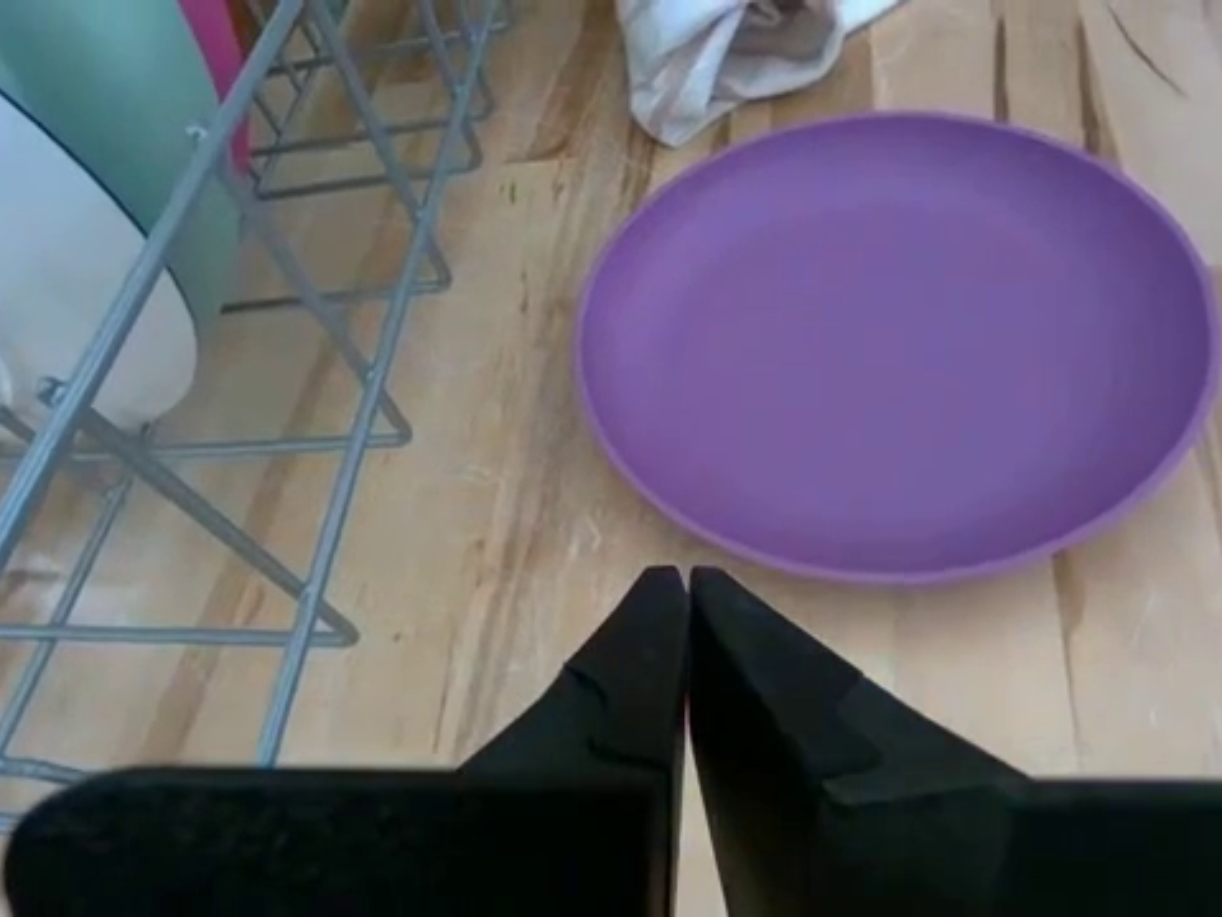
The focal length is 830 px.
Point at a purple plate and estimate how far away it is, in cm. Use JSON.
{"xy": [902, 334], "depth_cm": 28.8}
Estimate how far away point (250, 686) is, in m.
0.277
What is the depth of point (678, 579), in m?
0.104
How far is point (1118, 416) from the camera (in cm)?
24.6
